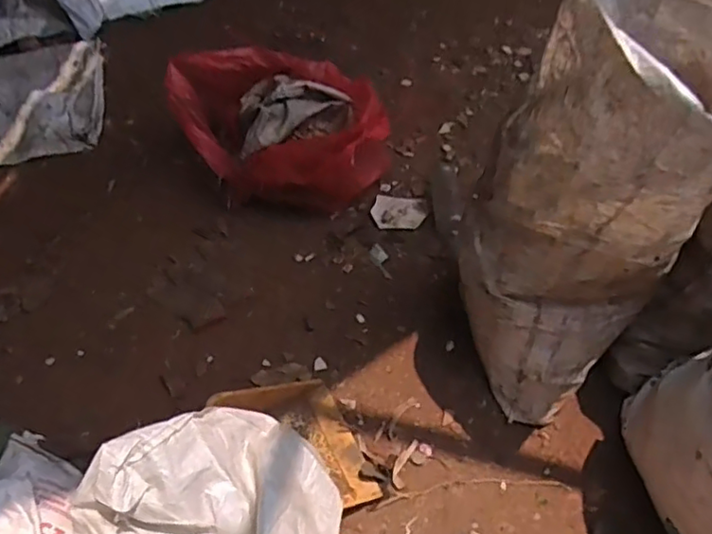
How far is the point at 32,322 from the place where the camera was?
1.421 meters

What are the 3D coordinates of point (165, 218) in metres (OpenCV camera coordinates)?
(-0.479, -0.122, 1.548)

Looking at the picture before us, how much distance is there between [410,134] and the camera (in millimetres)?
1738

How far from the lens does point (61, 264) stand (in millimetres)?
1509

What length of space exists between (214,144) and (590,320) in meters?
0.945

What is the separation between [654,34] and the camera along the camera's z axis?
1018 mm

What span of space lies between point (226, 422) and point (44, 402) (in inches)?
18.84

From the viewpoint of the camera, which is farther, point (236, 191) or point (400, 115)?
point (400, 115)

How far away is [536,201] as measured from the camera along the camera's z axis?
0.946 meters

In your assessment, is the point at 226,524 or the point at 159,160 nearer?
the point at 226,524

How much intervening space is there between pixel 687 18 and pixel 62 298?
1387mm

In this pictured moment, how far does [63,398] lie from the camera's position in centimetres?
128.6

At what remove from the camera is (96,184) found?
1620mm

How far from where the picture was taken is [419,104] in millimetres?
1824

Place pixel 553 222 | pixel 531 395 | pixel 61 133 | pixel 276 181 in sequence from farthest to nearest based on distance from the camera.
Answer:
pixel 61 133 > pixel 276 181 > pixel 531 395 > pixel 553 222

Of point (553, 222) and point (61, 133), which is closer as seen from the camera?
point (553, 222)

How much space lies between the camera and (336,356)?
1361 mm

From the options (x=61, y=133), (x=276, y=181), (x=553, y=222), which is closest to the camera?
(x=553, y=222)

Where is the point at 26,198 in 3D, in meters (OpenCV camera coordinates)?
(-0.873, -0.182, 1.626)

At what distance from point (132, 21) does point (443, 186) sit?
1.183 m

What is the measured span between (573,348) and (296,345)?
1.879 feet

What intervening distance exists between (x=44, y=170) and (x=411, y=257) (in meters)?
1.016

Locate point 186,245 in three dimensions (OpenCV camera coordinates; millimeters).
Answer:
(-420, -53, 1527)
